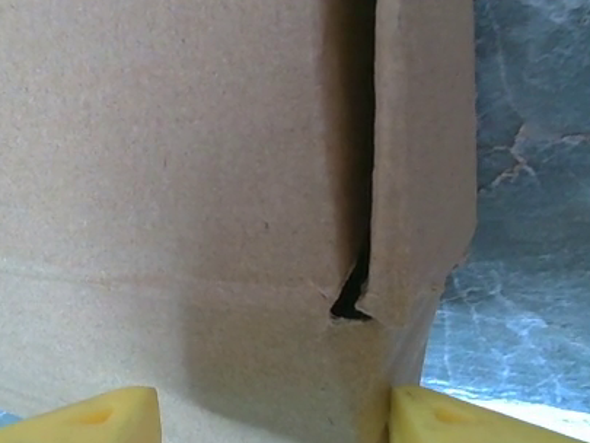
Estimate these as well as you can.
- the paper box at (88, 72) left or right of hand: left
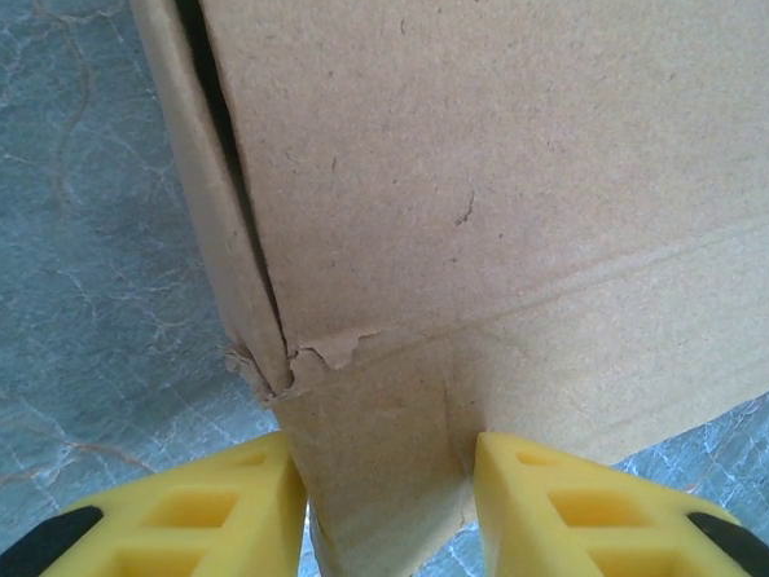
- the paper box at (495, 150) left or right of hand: right
